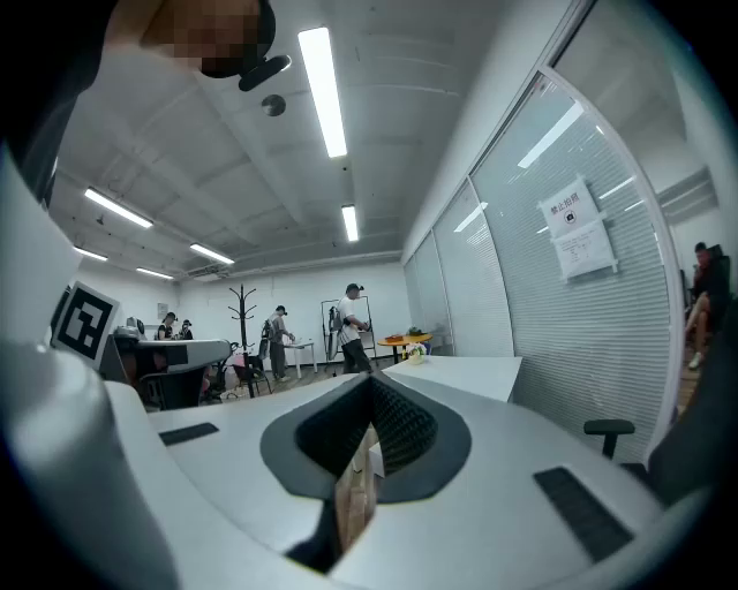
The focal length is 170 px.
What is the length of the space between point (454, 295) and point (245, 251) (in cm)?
627.5

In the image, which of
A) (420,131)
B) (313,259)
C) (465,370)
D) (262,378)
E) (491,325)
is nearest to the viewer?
(465,370)

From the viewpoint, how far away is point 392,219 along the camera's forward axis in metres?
4.725

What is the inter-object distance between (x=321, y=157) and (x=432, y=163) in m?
1.874

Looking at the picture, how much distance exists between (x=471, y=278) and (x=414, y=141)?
2353mm

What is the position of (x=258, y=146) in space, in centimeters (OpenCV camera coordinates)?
(-174.2, -225.0, 199.0)

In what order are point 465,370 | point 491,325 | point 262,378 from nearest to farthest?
point 465,370
point 491,325
point 262,378

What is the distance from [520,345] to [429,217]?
2243mm

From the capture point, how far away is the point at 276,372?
12.253ft

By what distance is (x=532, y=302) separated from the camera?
100.0 centimetres

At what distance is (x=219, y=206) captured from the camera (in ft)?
10.083

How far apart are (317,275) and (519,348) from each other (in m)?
5.038

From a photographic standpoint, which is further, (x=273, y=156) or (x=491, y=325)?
(x=273, y=156)

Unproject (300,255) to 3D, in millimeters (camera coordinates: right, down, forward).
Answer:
(-2182, -1097, 5194)

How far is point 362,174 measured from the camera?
9.886 feet

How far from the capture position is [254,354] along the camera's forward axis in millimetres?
4734

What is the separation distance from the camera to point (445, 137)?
63.81 inches

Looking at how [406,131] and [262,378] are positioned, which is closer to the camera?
[406,131]

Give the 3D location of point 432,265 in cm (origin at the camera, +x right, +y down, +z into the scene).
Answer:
(106.3, -41.5, 282.9)

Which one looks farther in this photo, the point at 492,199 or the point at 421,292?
the point at 421,292

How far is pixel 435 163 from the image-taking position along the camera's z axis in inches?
80.21

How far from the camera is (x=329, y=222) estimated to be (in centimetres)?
476.7

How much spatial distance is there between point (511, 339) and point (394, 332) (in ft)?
12.365
